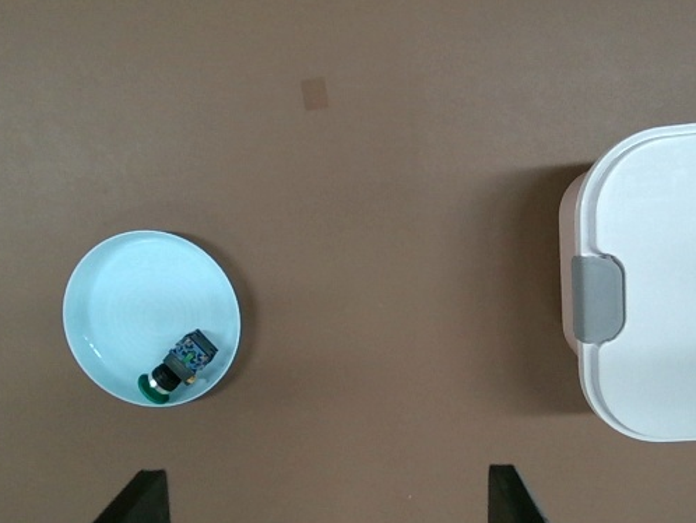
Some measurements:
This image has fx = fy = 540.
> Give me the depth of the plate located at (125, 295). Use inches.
Approximately 22.8 in.
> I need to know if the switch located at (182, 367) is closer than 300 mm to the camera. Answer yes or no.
No.
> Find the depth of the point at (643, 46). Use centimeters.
Approximately 50.9 cm.
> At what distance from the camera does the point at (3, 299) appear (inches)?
Approximately 23.3 in.
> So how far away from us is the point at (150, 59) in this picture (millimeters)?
Approximately 547 mm.
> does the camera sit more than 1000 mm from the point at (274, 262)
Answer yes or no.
No.
